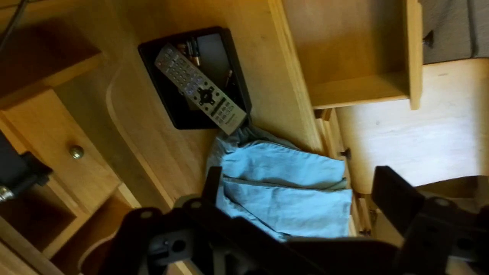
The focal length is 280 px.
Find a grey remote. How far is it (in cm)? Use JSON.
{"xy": [198, 89], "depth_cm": 46.5}
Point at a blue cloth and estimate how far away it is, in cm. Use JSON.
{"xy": [282, 202], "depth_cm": 58.9}
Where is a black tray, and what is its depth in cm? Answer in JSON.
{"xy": [238, 68], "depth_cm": 46.5}
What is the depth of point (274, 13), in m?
0.417
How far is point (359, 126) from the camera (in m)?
0.871
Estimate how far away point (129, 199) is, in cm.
60.3
